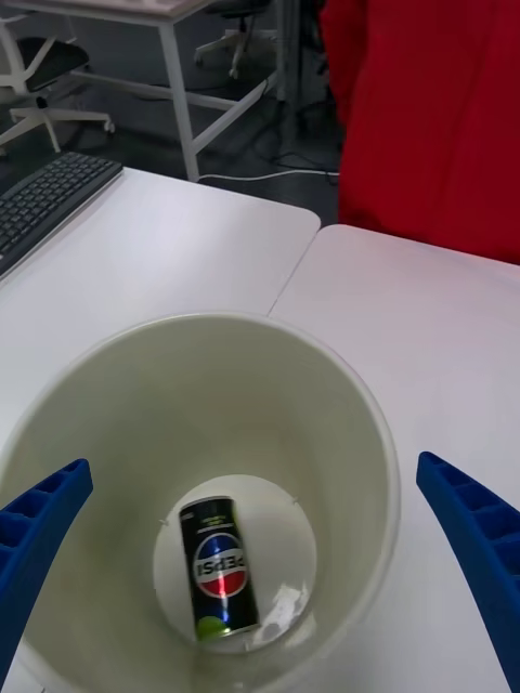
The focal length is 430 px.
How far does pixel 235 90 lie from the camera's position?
2.91 metres

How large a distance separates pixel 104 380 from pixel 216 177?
2.17m

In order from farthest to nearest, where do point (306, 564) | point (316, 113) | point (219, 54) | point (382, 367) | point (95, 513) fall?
point (219, 54), point (316, 113), point (382, 367), point (306, 564), point (95, 513)

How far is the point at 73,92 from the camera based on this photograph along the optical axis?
2.96m

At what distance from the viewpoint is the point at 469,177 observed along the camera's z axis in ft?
1.86

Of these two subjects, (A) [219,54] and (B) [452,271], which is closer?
(B) [452,271]

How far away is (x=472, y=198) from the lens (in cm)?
58.4

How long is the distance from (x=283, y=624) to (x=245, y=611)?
0.04 metres

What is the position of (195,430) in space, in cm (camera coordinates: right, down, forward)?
(-5.3, 6.9, 35.8)

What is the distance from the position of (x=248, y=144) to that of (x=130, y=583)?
2488mm

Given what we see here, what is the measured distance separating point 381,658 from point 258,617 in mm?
107

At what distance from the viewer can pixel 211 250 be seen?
2.158 ft

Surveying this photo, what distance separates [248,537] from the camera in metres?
0.39

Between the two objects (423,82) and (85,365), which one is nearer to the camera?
(85,365)

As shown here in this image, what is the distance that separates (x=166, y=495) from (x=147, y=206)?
1.725 feet

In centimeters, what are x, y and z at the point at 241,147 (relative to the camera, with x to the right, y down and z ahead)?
(-9.9, -113.9, 240.1)

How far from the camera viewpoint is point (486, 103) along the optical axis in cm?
50.1

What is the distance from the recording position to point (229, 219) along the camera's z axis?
27.73 inches

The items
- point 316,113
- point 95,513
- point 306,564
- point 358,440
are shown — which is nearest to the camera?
point 358,440

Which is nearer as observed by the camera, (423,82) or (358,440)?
(358,440)

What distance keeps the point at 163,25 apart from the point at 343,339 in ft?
6.17

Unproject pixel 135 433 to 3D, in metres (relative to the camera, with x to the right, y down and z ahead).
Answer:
(-0.092, 0.064, 0.318)

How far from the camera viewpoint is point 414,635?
35.3 cm
